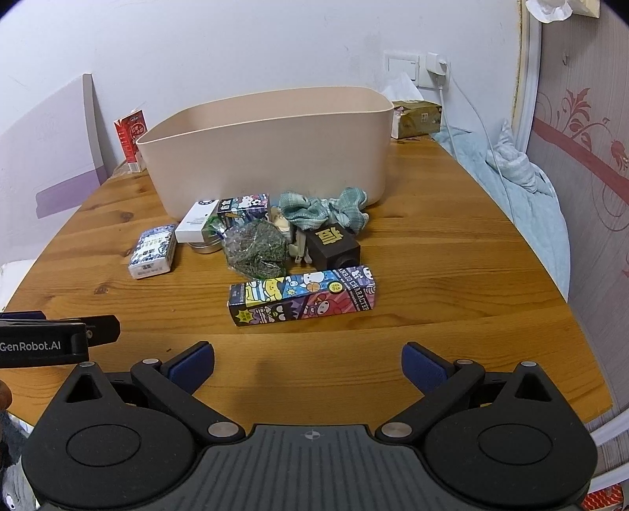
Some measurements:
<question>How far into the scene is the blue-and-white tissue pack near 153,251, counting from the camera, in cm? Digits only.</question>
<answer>27.0</answer>
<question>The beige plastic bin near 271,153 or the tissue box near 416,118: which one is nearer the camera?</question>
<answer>beige plastic bin</answer>
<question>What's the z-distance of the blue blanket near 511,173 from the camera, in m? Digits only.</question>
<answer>0.498</answer>
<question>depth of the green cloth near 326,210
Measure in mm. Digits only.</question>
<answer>259</answer>
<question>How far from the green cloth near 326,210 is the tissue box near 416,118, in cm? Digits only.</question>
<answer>39.2</answer>
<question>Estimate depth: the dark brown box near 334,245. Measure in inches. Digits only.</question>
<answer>9.4</answer>
